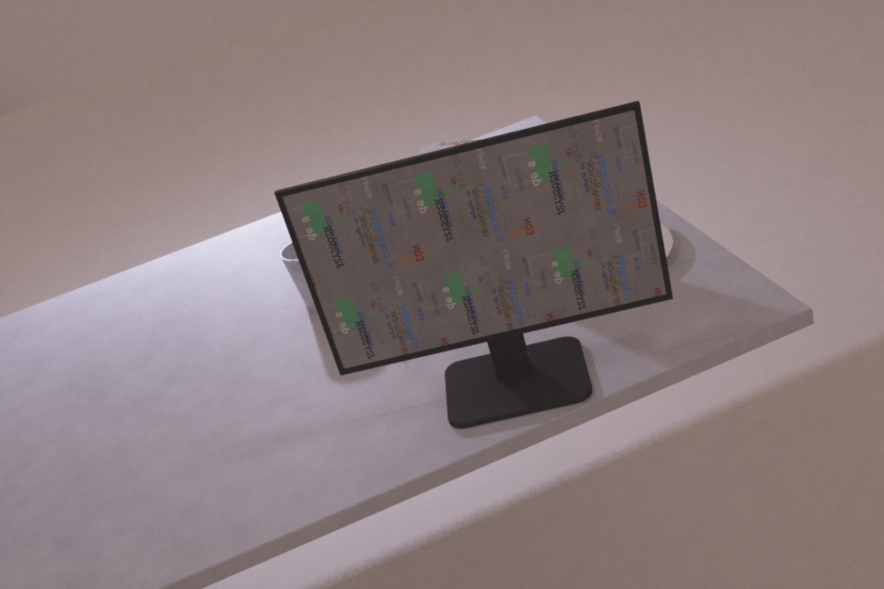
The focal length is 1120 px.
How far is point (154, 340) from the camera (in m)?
2.13
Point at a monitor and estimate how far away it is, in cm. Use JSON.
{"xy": [486, 257], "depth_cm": 160.5}
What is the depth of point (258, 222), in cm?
247.7
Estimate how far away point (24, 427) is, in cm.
197.7
